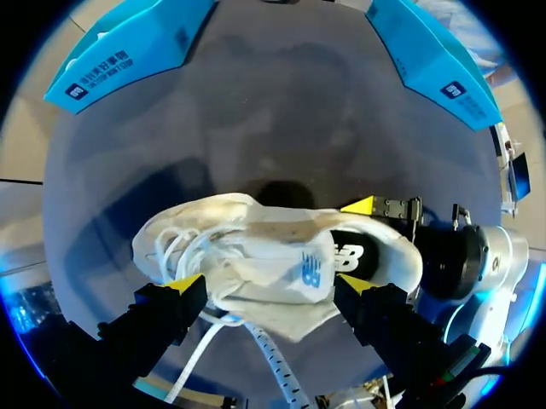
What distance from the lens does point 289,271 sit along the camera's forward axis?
123mm

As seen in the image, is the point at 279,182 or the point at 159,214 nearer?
the point at 159,214

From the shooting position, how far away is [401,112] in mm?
217

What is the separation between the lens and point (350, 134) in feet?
0.702

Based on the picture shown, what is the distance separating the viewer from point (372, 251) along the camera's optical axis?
0.571ft

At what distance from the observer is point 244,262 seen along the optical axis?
0.127 metres

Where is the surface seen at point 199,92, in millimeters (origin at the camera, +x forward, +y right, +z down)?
(207, -105, -169)

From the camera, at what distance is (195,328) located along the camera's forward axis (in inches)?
8.28

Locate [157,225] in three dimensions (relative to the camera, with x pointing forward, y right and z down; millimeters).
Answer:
(149, -111, 16)

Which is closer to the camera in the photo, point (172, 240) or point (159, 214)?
point (172, 240)

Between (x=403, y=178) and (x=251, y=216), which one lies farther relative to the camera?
(x=403, y=178)

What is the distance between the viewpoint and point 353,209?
7.14 inches

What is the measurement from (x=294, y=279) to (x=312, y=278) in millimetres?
13

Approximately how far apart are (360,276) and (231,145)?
0.216 meters

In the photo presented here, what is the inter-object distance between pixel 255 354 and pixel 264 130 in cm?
32.7

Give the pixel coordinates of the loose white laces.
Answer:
[183, 247]

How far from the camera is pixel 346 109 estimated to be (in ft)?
0.701

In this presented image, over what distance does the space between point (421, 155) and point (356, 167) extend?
0.482ft
